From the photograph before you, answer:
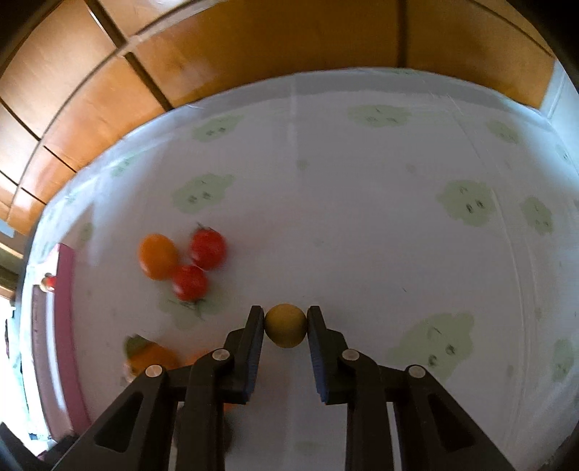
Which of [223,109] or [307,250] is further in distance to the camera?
[223,109]

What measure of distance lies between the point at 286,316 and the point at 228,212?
10.4cm

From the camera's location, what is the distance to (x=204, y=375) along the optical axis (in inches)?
2.53

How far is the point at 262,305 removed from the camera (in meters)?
0.145

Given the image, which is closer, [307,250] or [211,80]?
[307,250]

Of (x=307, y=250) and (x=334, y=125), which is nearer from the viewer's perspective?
(x=307, y=250)

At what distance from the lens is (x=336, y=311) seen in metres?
0.133

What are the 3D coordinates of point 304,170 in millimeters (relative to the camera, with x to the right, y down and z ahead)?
(16, -67, 174)

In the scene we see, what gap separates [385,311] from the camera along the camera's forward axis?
0.126 meters

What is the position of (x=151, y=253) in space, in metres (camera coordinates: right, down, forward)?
(-0.102, 0.000, 0.148)

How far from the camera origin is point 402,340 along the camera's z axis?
0.117 meters

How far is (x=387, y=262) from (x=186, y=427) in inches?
5.49

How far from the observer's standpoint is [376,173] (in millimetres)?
159

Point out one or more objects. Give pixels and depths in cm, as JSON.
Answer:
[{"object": "small yellow fruit", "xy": [285, 325], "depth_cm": 10.8}, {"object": "tomatoes", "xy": [190, 284], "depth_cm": 14.2}, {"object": "orange", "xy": [157, 256], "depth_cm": 14.8}]

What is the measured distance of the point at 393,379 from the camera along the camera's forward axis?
0.067 metres

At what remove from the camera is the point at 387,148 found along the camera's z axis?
0.166 meters

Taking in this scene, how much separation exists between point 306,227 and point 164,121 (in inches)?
11.83

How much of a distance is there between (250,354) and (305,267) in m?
0.077
